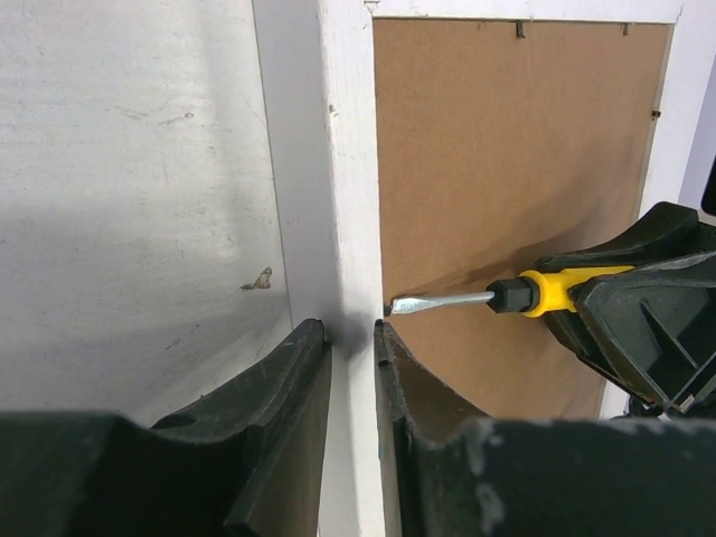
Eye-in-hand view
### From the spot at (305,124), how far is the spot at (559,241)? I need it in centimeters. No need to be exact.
around 20 centimeters

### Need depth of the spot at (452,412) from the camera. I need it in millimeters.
around 78 millimeters

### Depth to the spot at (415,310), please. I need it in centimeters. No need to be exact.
around 18 centimeters

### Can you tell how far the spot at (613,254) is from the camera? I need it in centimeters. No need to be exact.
around 23 centimeters

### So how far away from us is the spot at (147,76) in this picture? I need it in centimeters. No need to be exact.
around 11 centimeters

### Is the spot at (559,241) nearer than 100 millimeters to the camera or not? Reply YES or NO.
NO

